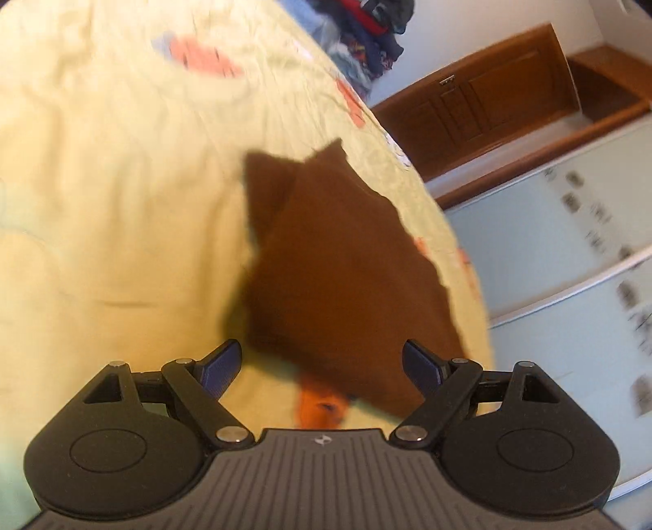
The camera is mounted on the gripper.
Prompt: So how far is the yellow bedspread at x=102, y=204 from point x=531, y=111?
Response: About 3013 mm

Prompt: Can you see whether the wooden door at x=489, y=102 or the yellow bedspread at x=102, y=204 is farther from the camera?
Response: The wooden door

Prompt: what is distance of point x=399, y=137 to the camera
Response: About 2352 mm

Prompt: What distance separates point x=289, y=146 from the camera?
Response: About 268 mm

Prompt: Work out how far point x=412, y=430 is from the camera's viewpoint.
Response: About 61 mm

